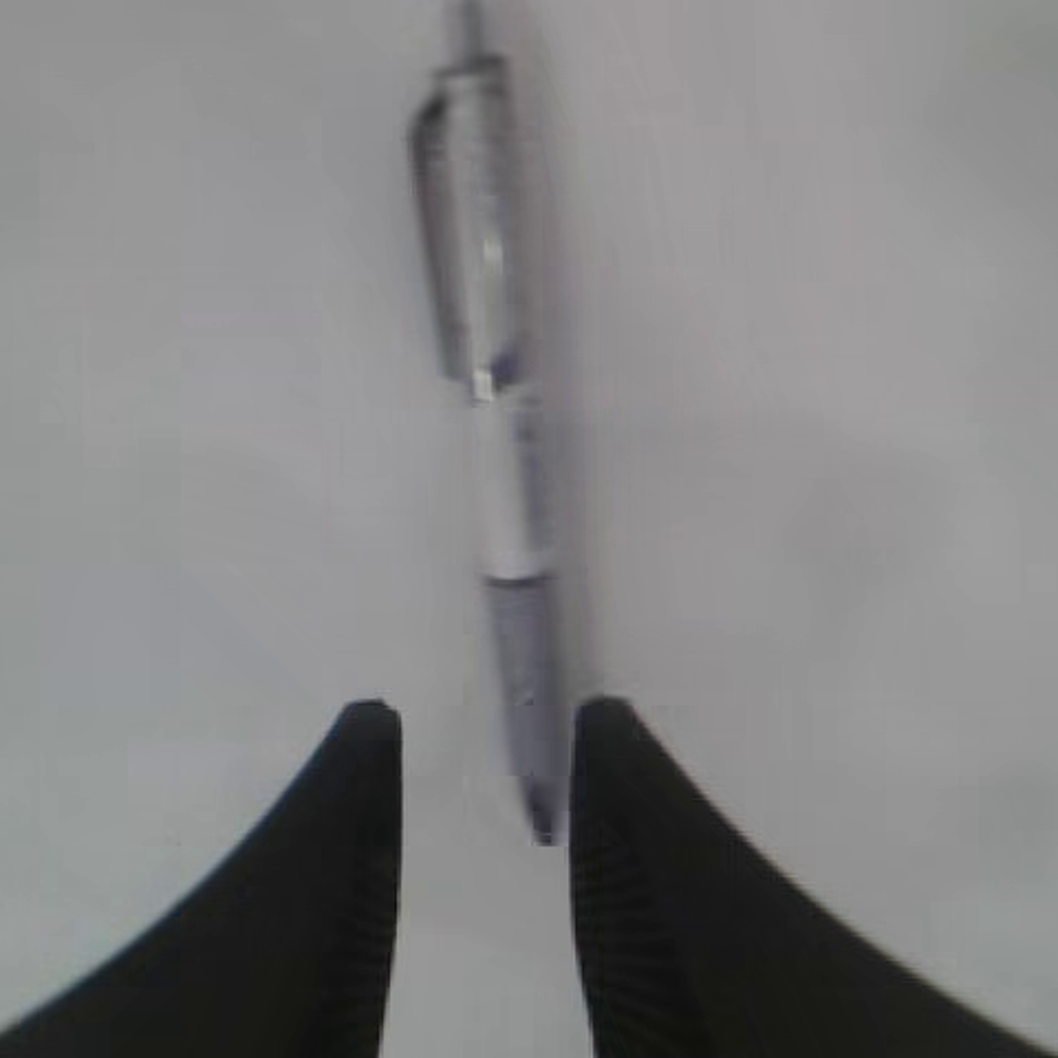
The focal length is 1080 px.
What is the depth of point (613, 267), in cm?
17.5
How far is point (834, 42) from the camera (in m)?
0.164
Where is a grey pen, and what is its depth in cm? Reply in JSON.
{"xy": [466, 133], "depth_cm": 16.8}
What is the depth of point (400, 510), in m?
0.189
